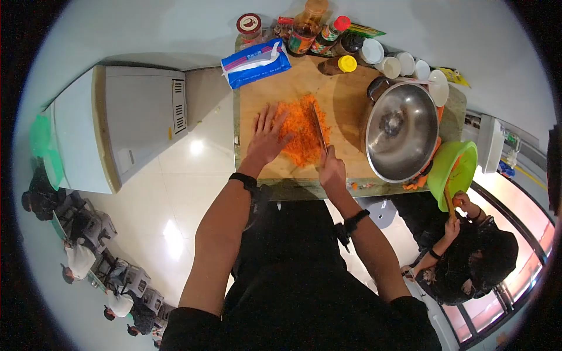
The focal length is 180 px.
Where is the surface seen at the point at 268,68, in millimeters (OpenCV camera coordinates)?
(-46, -261, 405)

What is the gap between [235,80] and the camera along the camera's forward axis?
1.361ft

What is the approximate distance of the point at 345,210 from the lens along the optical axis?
1.493 feet

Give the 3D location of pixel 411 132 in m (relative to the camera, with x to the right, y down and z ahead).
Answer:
(0.485, -0.151, 0.565)

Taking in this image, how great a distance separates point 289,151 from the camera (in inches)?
22.08

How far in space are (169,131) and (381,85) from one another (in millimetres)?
1132

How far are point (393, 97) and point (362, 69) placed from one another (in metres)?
0.158

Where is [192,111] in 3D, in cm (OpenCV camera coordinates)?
(-71.0, -45.2, 117.3)

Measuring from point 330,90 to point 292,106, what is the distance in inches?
5.30

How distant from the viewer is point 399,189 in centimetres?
75.7

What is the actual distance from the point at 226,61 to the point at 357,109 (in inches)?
16.74

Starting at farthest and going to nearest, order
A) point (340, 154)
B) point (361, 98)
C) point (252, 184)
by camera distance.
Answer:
1. point (340, 154)
2. point (361, 98)
3. point (252, 184)

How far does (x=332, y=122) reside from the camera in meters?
0.564

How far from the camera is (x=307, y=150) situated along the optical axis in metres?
0.581

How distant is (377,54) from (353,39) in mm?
96

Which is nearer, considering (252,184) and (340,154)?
(252,184)

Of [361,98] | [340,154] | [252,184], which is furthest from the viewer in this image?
[340,154]

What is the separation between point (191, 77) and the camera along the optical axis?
1.041 m

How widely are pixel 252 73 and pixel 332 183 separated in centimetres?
36.7

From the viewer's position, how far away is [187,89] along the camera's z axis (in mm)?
1091

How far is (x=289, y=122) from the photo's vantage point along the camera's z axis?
0.519 meters

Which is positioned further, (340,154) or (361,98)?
(340,154)
